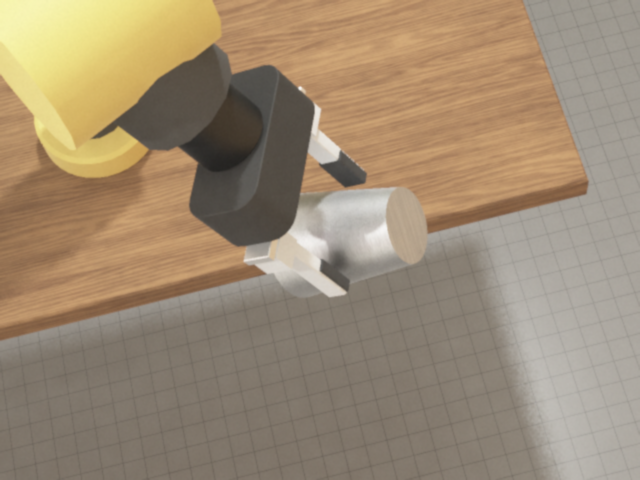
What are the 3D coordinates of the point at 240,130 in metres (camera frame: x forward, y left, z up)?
(0.738, 0.043, 0.060)

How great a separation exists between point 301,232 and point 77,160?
1.627 ft

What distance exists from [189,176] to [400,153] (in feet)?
0.662

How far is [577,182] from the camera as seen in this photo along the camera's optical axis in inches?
49.31

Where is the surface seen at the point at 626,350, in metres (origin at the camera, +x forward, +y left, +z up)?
(2.076, -0.468, -0.169)

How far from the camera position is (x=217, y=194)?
752 mm

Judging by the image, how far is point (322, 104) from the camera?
51.74 inches

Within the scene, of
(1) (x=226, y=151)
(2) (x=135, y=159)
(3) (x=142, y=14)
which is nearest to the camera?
(3) (x=142, y=14)

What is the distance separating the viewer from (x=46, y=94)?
25.19 inches

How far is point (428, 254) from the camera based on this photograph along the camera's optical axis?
2.177 m

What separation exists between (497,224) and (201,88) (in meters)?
1.529

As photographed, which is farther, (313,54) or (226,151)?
(313,54)

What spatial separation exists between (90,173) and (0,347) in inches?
37.98

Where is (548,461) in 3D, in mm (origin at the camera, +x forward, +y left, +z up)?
(2013, -339, -328)

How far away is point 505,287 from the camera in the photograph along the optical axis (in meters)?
2.140

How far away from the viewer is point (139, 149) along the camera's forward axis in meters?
1.291

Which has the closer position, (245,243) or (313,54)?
(245,243)

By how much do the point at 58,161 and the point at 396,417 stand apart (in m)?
0.922

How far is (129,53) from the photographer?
25.73 inches

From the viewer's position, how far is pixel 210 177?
30.02 inches

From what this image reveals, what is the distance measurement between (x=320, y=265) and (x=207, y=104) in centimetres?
14.4

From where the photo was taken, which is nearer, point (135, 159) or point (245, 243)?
point (245, 243)

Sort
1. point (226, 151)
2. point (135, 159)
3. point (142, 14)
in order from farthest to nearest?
point (135, 159) → point (226, 151) → point (142, 14)
